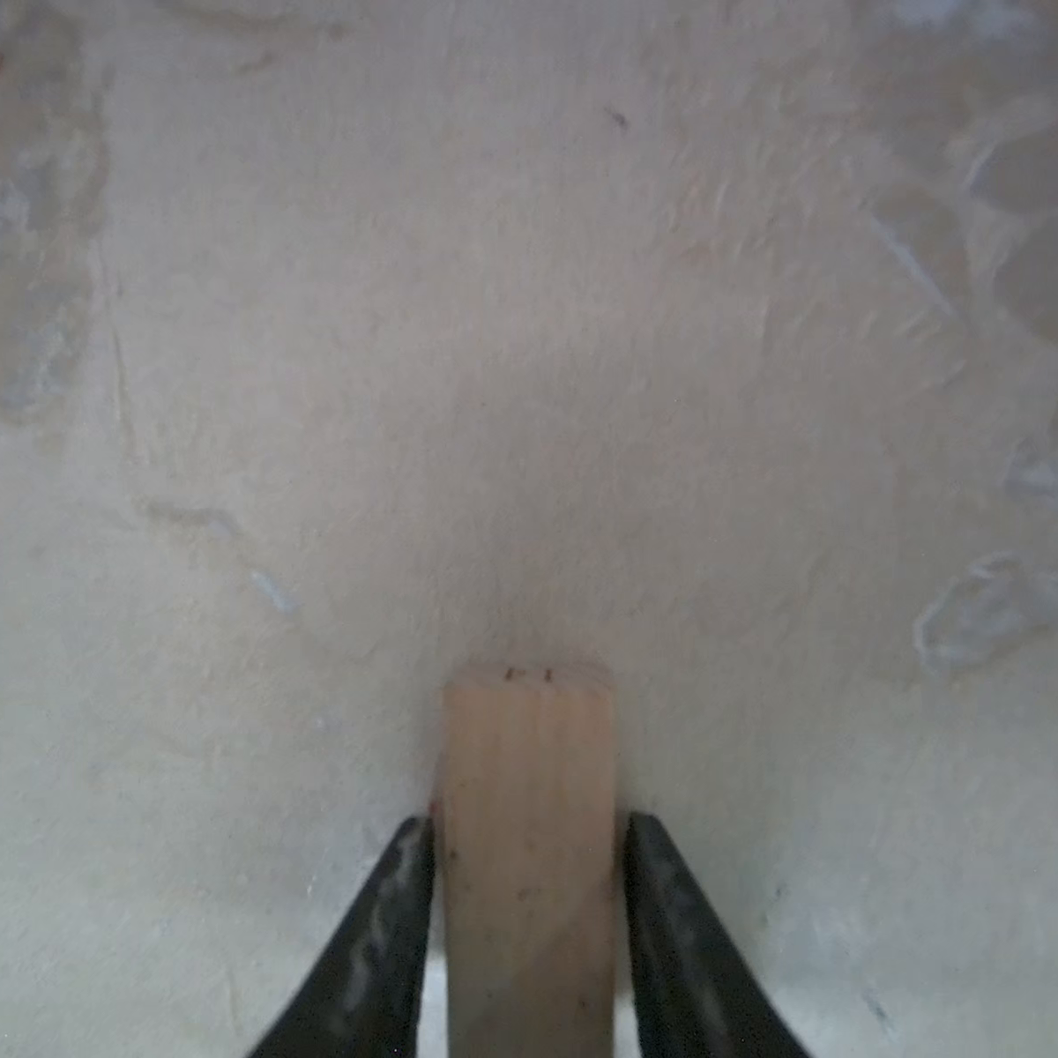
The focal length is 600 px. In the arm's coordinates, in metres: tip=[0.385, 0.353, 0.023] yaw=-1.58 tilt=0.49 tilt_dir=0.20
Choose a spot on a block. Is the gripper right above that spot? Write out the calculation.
Block: pixel (528, 769)
Going straight down, the gripper lands at: (523, 860)
Gap right in the picture ~ 0.002 m
Gap up in the picture ~ 0.017 m
Picture right, in the arm's axes = (cos(yaw), sin(yaw)) = (cos(-1.58), sin(-1.58)) = (-0.009, -1.000)
Picture up, in the arm's axes = (-sin(yaw), cos(yaw)) = (1.000, -0.009)
Move = gap right * picture right + gap up * picture up = 0.002 * (-0.009, -1.000) + 0.017 * (1.000, -0.009) = (0.017, -0.002) m
Target = tip + move = (0.385, 0.353) + (0.017, -0.002) = (0.402, 0.351) m
Length of the move = sqrt(0.017**2 + (-0.002)**2) = 0.017 m
Lined up (within 0.02 m)? 0.017 < 0.02, so yes
